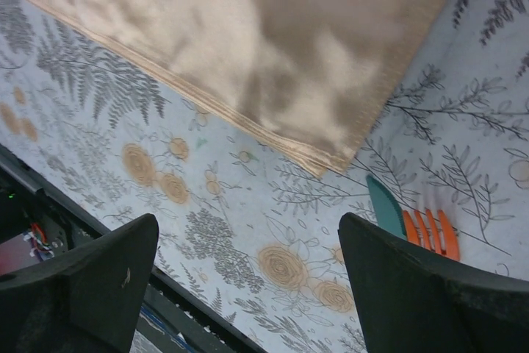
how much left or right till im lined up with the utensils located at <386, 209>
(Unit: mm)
74 mm right
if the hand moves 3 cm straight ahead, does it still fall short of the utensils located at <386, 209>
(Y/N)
N
